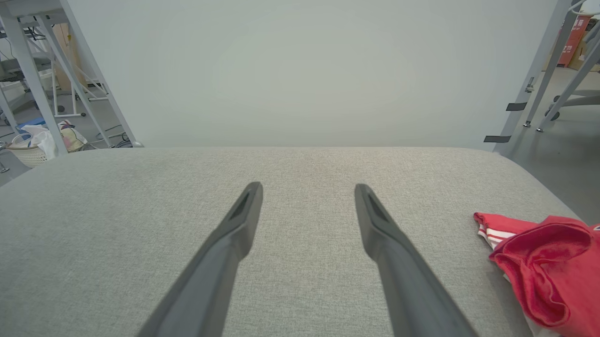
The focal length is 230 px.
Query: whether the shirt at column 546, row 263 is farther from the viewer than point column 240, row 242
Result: yes
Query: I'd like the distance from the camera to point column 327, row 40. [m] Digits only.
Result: 0.547
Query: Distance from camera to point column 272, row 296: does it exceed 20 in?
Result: no
